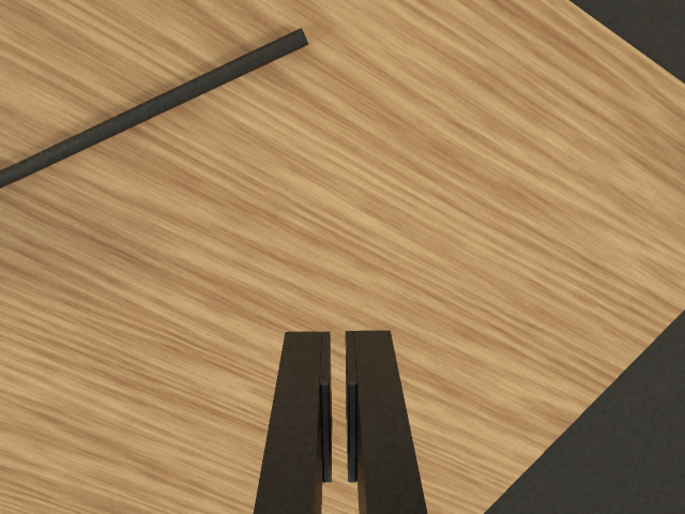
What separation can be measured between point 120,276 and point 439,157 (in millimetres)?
98

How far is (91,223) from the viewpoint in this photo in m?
0.14

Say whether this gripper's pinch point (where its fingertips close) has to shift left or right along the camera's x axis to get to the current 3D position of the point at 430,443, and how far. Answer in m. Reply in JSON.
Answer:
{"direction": "right", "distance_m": 0.032}

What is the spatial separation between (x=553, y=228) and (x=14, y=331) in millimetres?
165

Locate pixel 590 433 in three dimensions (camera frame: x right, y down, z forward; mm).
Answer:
(86, 61, 177)

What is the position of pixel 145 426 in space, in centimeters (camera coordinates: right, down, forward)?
(-6.7, 5.8, 17.4)

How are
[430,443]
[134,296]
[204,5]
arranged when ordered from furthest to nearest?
[430,443]
[134,296]
[204,5]

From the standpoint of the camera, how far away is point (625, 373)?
0.17 metres

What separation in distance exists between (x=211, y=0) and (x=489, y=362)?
0.426 ft

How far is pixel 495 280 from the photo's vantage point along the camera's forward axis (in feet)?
0.49

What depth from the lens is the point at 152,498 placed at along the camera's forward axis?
0.618 feet

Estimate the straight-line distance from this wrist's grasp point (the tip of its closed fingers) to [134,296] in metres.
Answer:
0.08

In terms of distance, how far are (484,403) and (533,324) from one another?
33 mm

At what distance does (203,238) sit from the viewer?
145 millimetres

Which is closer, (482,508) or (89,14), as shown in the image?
(89,14)

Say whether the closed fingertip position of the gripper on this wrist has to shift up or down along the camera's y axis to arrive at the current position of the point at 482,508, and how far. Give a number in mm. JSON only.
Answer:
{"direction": "down", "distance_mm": 69}

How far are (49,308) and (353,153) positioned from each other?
0.10m

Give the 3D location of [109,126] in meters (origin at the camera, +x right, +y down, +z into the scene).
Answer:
(-0.058, -0.033, 0.128)

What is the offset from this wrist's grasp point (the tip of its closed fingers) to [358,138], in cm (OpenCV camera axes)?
(0.5, -5.6, 2.5)

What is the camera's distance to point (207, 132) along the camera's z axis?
13.2 centimetres

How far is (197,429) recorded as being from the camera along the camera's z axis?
0.573 ft

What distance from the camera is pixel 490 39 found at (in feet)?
0.41

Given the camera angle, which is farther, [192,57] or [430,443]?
[430,443]

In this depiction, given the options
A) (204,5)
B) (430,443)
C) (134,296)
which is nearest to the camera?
(204,5)

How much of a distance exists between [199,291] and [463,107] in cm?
9.1

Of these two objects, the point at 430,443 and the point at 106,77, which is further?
the point at 430,443

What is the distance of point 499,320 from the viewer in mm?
157
